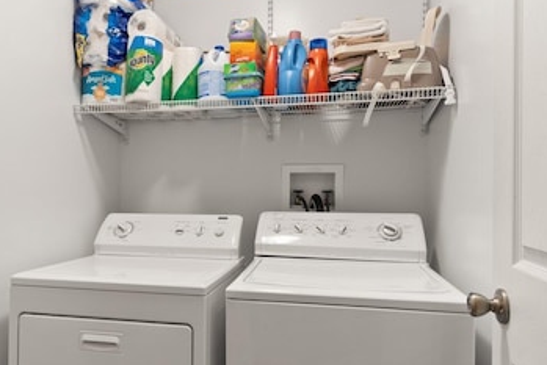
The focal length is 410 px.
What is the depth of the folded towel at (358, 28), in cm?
171.9
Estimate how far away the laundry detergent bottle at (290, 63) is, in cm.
177.2
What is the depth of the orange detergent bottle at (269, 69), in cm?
180.2
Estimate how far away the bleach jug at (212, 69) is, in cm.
182.6
